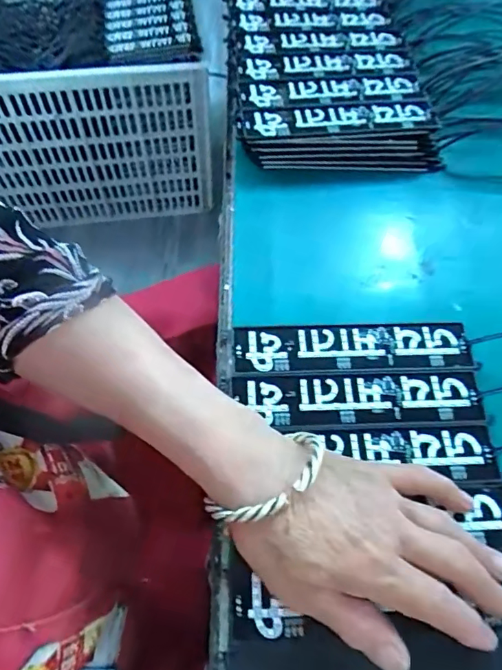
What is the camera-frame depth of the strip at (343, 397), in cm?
32.5
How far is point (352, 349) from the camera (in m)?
0.34
